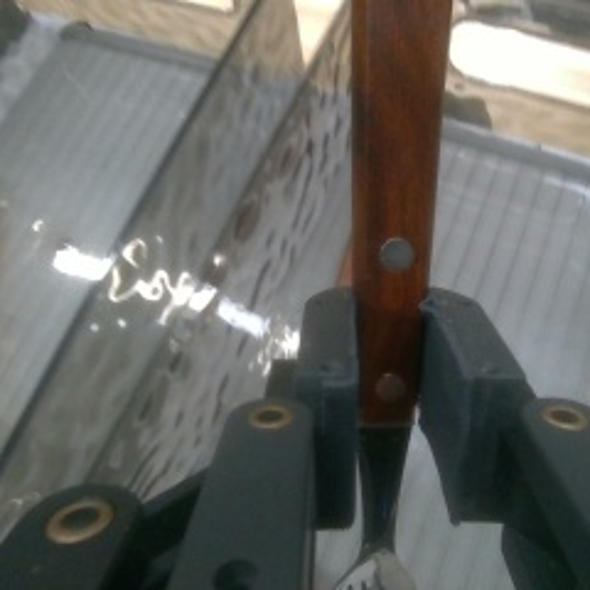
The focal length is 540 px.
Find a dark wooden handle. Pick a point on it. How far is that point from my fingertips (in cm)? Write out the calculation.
Where the fingertips would meet: pixel (383, 326), depth: about 11.2 cm
Dark wooden handle: pixel (401, 28), depth: about 7.2 cm
Forward = object depth - fingertip depth = 7.2 - 11.2 = -4.0 cm
Right of the fingertips: about -0.1 cm
Down from the fingertips: about -4.3 cm
Distance = sqrt(forward^2 + right^2 + down^2) = sqrt((-4.0)^2 + (-0.1)^2 + (-4.3)^2) = 5.9 cm
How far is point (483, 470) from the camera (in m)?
0.072
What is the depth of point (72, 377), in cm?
16.1
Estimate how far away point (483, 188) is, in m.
0.252
